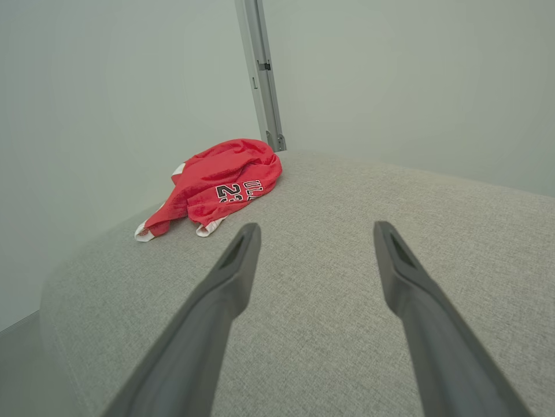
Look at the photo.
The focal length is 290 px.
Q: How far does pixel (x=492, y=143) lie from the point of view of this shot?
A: Approximately 0.631 m
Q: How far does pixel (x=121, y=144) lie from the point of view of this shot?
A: Approximately 0.755 m
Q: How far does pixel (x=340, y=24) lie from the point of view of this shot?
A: Approximately 0.780 m
